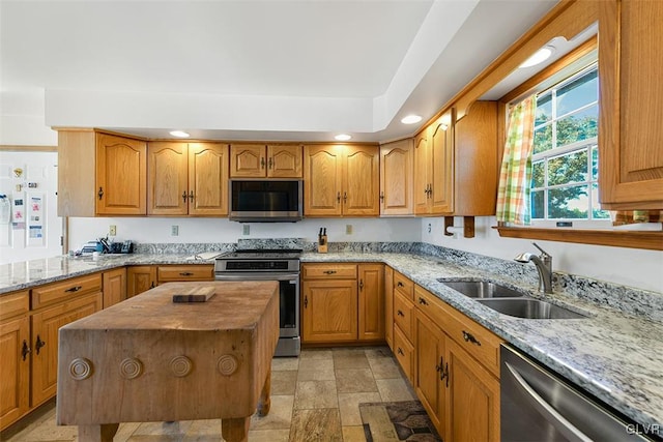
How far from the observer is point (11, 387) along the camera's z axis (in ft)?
5.65

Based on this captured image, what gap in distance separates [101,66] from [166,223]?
1698 millimetres

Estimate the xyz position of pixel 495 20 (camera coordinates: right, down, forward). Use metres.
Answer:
(0.72, -0.88, 1.23)

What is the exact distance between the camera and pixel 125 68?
2227mm

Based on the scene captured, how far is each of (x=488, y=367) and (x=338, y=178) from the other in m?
2.37

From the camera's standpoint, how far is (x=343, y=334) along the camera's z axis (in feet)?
9.39

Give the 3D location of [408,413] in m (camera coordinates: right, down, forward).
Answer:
(0.53, 1.32, 1.92)

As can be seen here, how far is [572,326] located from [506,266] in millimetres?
956

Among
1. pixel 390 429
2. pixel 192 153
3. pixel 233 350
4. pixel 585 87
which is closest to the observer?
pixel 233 350

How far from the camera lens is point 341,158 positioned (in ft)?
10.4

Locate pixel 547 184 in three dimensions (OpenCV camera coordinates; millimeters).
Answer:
(1370, -230, 1783)

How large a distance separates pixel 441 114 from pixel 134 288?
324 cm

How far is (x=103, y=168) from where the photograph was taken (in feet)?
9.12

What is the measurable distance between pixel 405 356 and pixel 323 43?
236 centimetres

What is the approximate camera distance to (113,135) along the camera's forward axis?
282cm

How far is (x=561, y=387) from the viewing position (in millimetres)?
794

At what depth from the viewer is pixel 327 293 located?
2.85 metres

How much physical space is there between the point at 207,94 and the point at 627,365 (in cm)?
321

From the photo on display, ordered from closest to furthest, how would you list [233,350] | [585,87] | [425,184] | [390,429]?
[233,350]
[585,87]
[390,429]
[425,184]

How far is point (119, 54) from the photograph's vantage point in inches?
79.9

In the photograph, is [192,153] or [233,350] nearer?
[233,350]

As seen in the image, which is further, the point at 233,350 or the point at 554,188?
the point at 554,188
